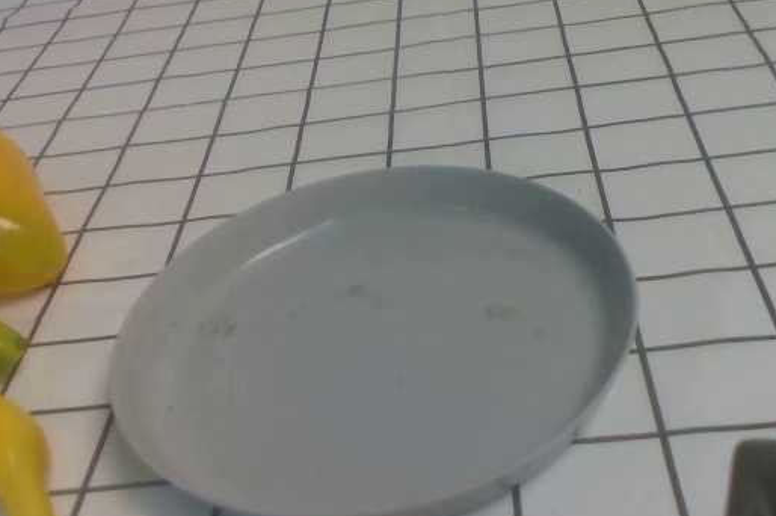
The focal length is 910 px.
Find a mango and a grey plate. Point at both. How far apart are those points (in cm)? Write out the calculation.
Mango: pixel (2, 216), depth ~ 40.9 cm
Grey plate: pixel (381, 338), depth ~ 36.8 cm
Gap in the image plane ~ 17.9 cm
Depth gap = 40.9 - 36.8 = 4.1 cm
Straight-line distance = sqrt(gap in the image plane**2 + depth gap**2) = sqrt(17.9**2 + 4.1**2) = 18.4 cm
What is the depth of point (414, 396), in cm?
34.1
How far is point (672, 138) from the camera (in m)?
0.468
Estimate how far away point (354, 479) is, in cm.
31.5
